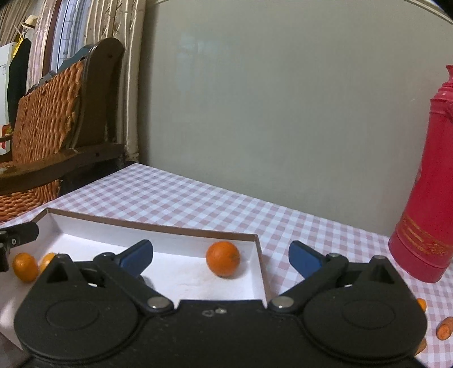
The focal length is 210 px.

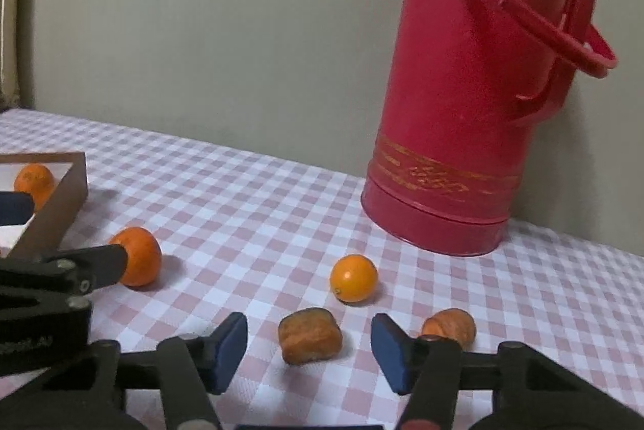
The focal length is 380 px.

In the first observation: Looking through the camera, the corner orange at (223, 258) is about 234mm away.
